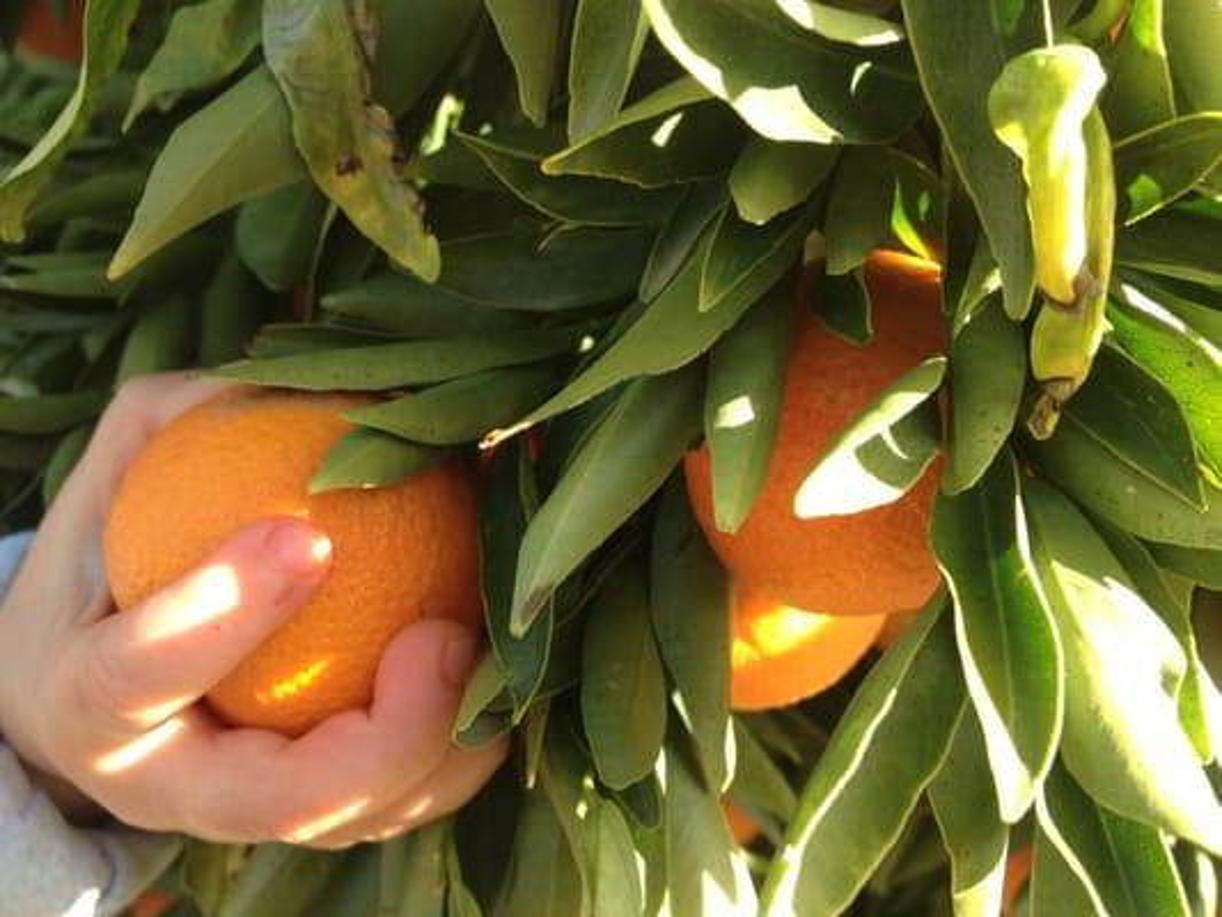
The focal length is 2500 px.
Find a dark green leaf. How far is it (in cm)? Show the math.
Pixel: (404, 361)
Edge pixels: (221, 374), (578, 338)
Apparent size = √((578 − 221)² + (374 − 338)²) = 359 px
True size ≈ 7.2 cm
Distance = focal length × true size ÷ apparent size = 2500 × 7.2 ÷ 359 = 50.1 cm
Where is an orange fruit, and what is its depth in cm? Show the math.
Pixel: (361, 528)
Edge pixels: (141, 459), (475, 620)
Apparent size = √((475 − 141)² + (620 − 459)²) = 371 px
True size ≈ 7.4 cm
Distance = focal length × true size ÷ apparent size = 2500 × 7.4 ÷ 371 = 49.9 cm
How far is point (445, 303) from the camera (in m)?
0.513
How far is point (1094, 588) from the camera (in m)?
0.441
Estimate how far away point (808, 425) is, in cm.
46.9
